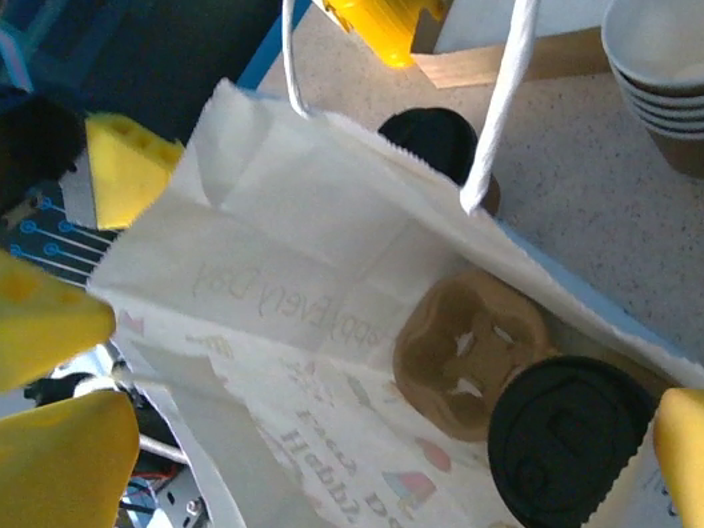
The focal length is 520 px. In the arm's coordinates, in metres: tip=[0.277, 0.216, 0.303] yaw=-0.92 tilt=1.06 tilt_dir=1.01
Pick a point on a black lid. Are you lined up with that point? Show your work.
Black lid: pixel (564, 446)
Going straight down, the gripper lands at: (612, 469)
Gap right in the picture ≈ -0.020 m
Gap up in the picture ≈ 0.012 m
Picture right, in the arm's axes = (cos(yaw), sin(yaw)) = (cos(-0.92), sin(-0.92)) = (0.606, -0.796)
Picture up, in the arm's axes = (-sin(yaw), cos(yaw)) = (0.796, 0.606)
Move = gap right * picture right + gap up * picture up = -0.020 * (0.606, -0.796) + 0.012 * (0.796, 0.606) = (-0.003, 0.023) m
Goal = tip + move = (0.277, 0.216) + (-0.003, 0.023) = (0.274, 0.239) m
Length of the move = sqrt((-0.003)^2 + 0.023^2) = 0.023 m
Lined up (within 0.02 m)? 0.023 >= 0.02, so no
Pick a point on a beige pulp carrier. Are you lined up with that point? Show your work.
Beige pulp carrier: pixel (471, 354)
Going straight down, the gripper lands at: (612, 469)
Gap right in the picture ≈ -0.100 m
Gap up in the picture ≈ 0.086 m
Picture right, in the arm's axes = (cos(yaw), sin(yaw)) = (cos(-0.92), sin(-0.92)) = (0.606, -0.796)
Picture up, in the arm's axes = (-sin(yaw), cos(yaw)) = (0.796, 0.606)
Move = gap right * picture right + gap up * picture up = -0.100 * (0.606, -0.796) + 0.086 * (0.796, 0.606) = (0.008, 0.132) m
Goal = tip + move = (0.277, 0.216) + (0.008, 0.132) = (0.285, 0.348) m
Length of the move = sqrt(0.008^2 + 0.132^2) = 0.132 m
Lined up (within 0.02 m)? 0.132 >= 0.02, so no
